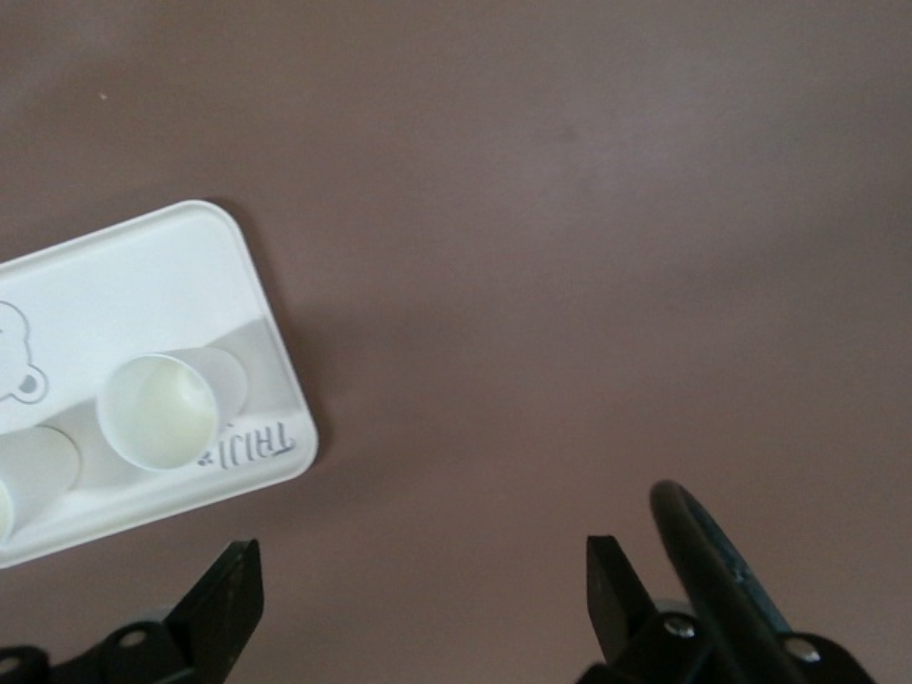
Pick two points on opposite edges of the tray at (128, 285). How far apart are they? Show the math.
Physical size ≈ 22.5 cm
Edge pixels: (76, 238), (164, 518)
Size in pixels = √((164 - 76)² + (518 - 238)²) = 294 px
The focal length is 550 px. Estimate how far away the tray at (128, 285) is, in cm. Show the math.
Depth = focal length · physical size / size in pixels = 550 · 22.5 / 294 = 42.1 cm
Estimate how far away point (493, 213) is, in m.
0.405
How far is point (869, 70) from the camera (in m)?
0.388
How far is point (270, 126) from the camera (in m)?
0.394
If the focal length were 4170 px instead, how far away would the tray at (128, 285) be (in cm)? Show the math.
Depth = focal length · physical size / size in pixels = 4170 · 22.5 / 294 = 319.1 cm
